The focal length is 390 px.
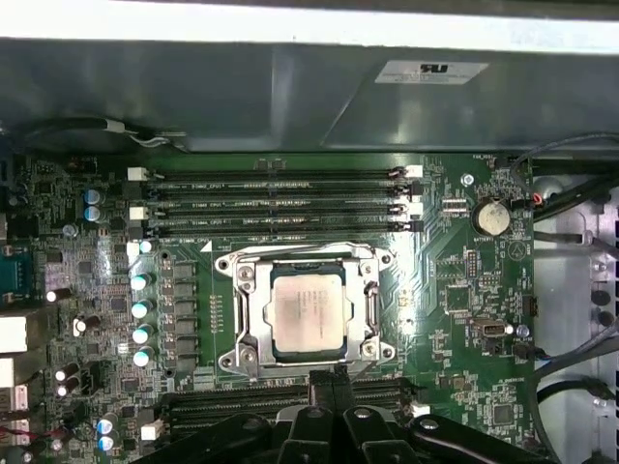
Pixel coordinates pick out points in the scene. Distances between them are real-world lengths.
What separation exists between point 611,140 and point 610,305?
112mm

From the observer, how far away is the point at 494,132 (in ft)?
0.63

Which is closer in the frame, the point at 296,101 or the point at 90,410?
the point at 296,101

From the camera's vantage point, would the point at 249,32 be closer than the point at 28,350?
Yes

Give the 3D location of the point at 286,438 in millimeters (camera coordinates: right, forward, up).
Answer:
(-5, 101, -54)

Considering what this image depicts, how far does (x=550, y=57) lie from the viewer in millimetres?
80

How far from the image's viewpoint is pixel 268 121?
6.46 inches

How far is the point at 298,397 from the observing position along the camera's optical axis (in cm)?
21.7

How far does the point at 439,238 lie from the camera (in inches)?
9.11

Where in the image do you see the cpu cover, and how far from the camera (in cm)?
(368, 303), 22.1 cm

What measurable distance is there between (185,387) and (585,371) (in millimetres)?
262

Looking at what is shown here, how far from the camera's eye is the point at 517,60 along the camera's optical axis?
10.8cm

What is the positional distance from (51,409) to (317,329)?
152mm

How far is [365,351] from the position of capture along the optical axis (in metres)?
0.22

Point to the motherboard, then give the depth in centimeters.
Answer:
[456, 280], 23.3 centimeters

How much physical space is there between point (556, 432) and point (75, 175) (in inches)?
13.49

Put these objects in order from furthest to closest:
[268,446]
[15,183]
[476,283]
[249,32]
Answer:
1. [476,283]
2. [15,183]
3. [268,446]
4. [249,32]

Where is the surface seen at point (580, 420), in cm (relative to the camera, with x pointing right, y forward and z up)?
(18.6, 25.9, -12.6)

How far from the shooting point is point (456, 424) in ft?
0.35
